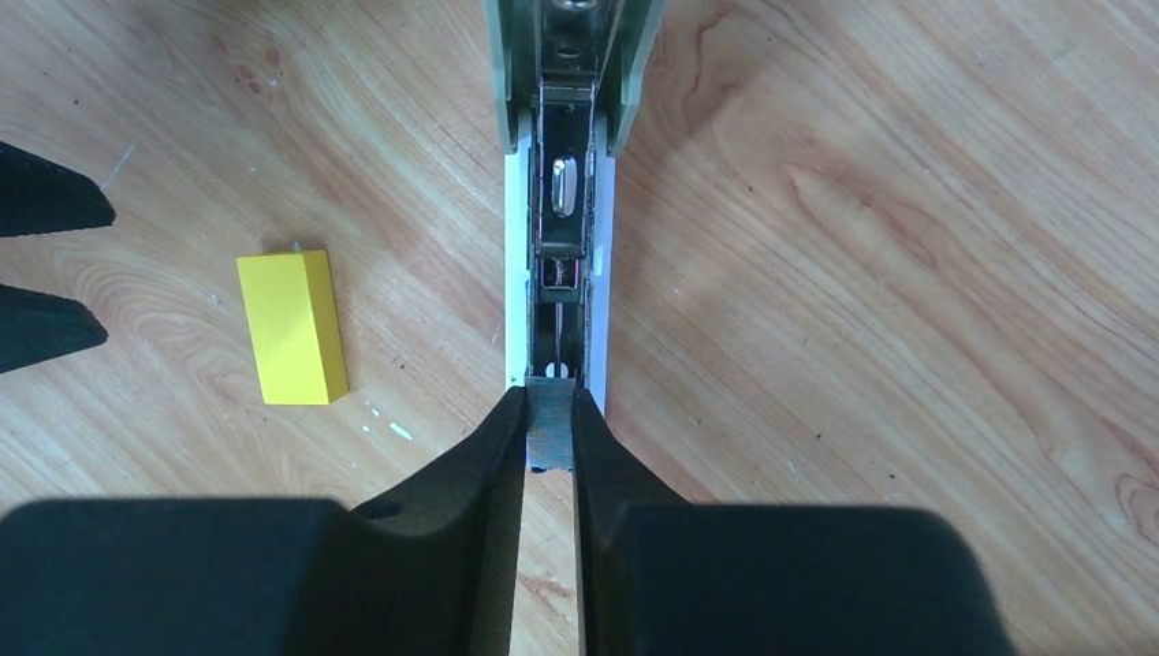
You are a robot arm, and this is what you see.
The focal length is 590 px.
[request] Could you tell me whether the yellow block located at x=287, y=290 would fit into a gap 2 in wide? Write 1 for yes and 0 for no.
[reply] 1
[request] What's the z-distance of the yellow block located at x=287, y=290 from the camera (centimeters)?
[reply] About 18 cm
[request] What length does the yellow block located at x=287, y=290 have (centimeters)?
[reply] About 5 cm
